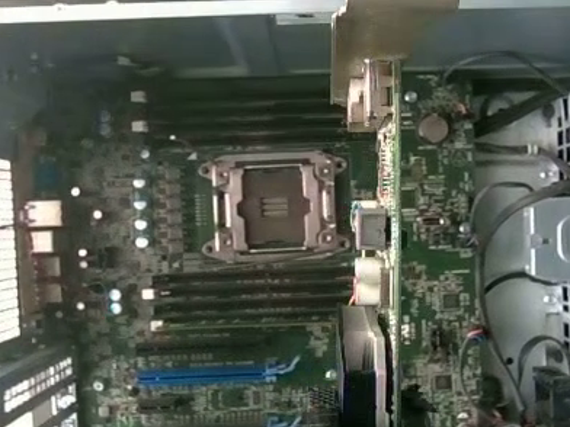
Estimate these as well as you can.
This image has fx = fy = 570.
<question>Given the gpu at (367, 356) and the surface at (243, 398), return the one closer to the camera.</question>
<answer>The gpu at (367, 356).</answer>
<question>Work out how far the surface at (48, 61) is from the camera's viewpoint. A rough figure will do.</question>
<answer>Roughly 359 mm.</answer>
<question>Looking at this photo, what's the depth of the surface at (554, 241)? A rough figure will do.</question>
<answer>Roughly 314 mm.</answer>
<question>Kindly provide the distance between the gpu at (367, 356) and the surface at (322, 272). A rough figure will do.</question>
<answer>Roughly 264 mm.</answer>
<question>farther from camera: the surface at (525, 198) than the surface at (295, 143)?</question>
<answer>No.</answer>
<question>Where along the depth axis is the surface at (154, 148), counting from the camera? A rough figure will do.</question>
<answer>Roughly 412 mm.</answer>
<question>The surface at (154, 148) and the surface at (554, 241): distance? A rough figure will do.</question>
<answer>Roughly 270 mm.</answer>
<question>How far off is the surface at (243, 398) from the surface at (48, 61)? A rough figure will do.</question>
<answer>Roughly 252 mm.</answer>
